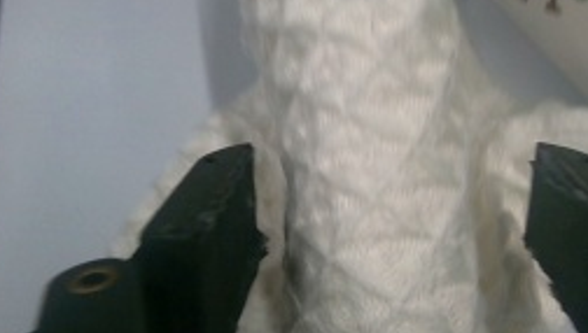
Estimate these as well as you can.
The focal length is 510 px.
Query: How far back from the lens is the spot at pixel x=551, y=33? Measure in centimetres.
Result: 15.5
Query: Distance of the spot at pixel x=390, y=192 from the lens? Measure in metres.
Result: 0.082
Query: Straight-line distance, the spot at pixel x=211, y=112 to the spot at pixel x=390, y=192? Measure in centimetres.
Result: 9.0
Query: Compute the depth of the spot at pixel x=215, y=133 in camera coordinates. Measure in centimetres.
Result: 11.3
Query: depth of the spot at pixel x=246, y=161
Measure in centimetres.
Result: 8.6
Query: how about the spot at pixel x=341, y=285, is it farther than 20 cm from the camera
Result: nope
